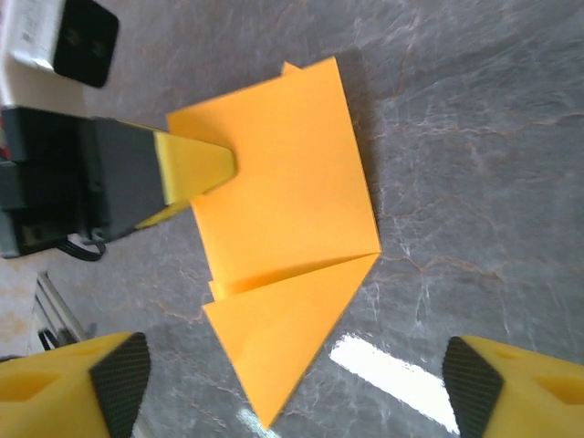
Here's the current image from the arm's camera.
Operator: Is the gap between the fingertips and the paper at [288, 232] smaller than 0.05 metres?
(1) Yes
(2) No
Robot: 2
